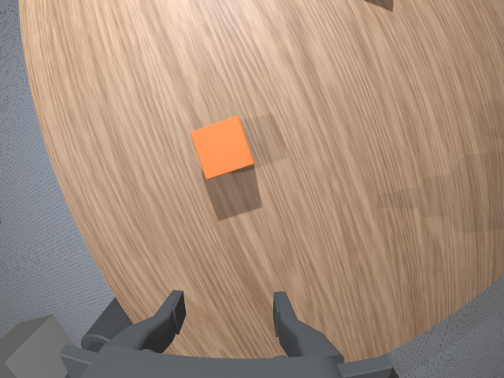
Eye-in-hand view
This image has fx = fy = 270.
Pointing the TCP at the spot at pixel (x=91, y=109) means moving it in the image up.
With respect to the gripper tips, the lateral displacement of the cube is 16 millimeters to the left.
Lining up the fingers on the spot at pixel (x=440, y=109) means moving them 268 millimeters to the right and 133 millimeters up.
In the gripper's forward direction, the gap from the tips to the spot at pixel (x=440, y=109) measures 199 millimeters.
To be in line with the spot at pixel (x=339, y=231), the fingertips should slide 118 millimeters to the right.
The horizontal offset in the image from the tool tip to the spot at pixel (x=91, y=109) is 189 millimeters to the left.
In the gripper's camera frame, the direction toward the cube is up.
